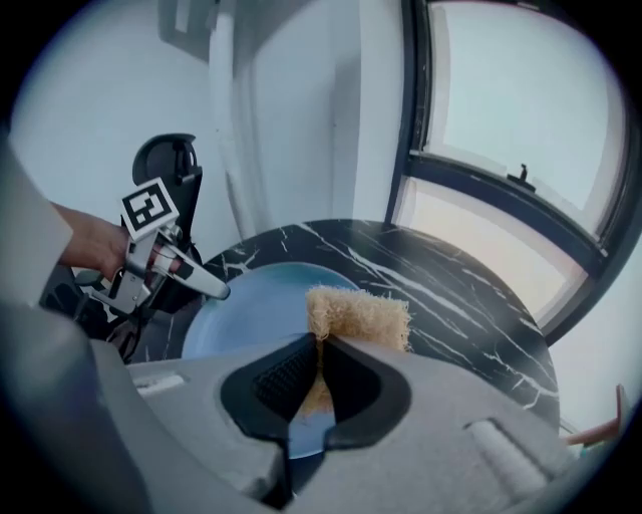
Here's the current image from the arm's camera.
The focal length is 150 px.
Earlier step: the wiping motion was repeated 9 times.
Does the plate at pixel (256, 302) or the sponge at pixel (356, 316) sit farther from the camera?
plate
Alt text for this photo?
A gripper holds a fibrous tan scrubber over a blue plate on a dark marbled table.
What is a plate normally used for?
A plate is normally used for serving and holding food.
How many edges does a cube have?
Twelve edges
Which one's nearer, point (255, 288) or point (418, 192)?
point (255, 288)
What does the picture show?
A fisheye view shows a gripper with a rough tan scrubber above a round table, with a hand holding another gripper to the left and a window to the right.
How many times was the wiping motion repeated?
The wiping motion was repeated 9 times.
